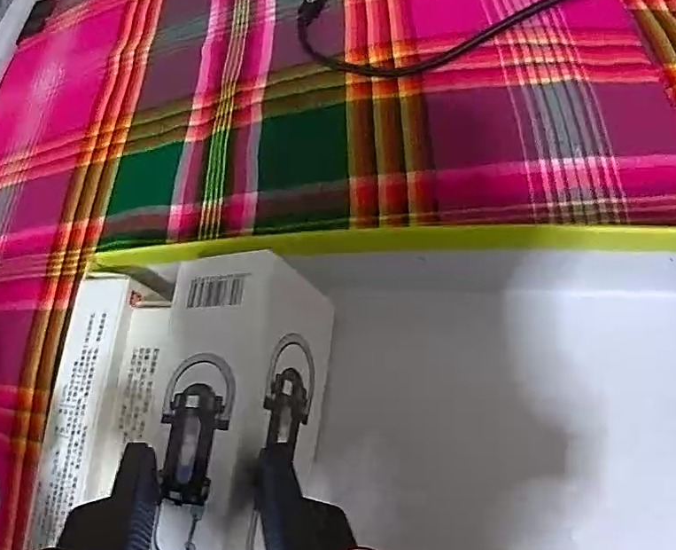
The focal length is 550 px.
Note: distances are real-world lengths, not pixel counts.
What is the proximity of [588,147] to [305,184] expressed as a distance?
4.09 inches

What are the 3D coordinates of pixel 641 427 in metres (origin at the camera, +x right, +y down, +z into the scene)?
(0.087, 0.039, 0.132)

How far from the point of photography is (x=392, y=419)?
6.05 inches

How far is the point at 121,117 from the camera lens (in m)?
0.255

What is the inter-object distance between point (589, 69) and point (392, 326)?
127 mm

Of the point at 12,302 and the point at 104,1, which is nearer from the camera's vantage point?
the point at 12,302

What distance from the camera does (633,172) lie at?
164mm

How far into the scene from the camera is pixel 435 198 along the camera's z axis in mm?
181

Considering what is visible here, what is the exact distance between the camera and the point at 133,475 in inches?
3.93

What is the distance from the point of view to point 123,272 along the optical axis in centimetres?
16.4

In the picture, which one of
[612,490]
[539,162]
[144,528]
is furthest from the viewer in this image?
[539,162]

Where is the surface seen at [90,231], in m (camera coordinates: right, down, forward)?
(-0.109, -0.021, 0.226)

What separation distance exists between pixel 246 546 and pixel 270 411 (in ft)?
0.109

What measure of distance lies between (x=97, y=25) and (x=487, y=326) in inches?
12.03

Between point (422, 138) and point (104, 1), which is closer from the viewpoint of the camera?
point (422, 138)

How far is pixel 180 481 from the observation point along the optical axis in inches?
4.61

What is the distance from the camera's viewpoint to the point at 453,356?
0.511ft

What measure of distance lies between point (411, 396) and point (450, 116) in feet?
0.331

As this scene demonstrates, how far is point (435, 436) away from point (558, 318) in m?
0.049

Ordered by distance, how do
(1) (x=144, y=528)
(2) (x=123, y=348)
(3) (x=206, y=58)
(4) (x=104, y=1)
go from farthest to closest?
(4) (x=104, y=1) > (3) (x=206, y=58) > (2) (x=123, y=348) > (1) (x=144, y=528)

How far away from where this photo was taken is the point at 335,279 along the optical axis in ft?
0.546

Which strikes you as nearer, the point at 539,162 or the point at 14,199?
the point at 539,162

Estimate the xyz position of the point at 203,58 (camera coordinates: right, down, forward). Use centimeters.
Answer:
(-6.3, -11.0, 25.3)
